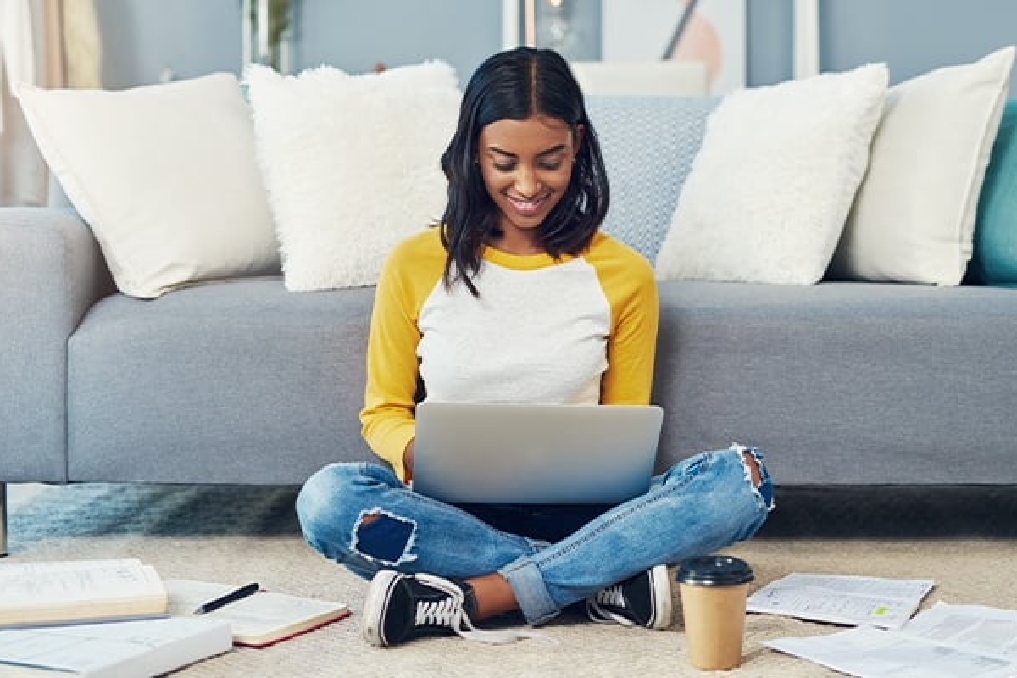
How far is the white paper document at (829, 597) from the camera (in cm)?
208.4
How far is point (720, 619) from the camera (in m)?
1.755
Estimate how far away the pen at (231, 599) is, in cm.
204.1
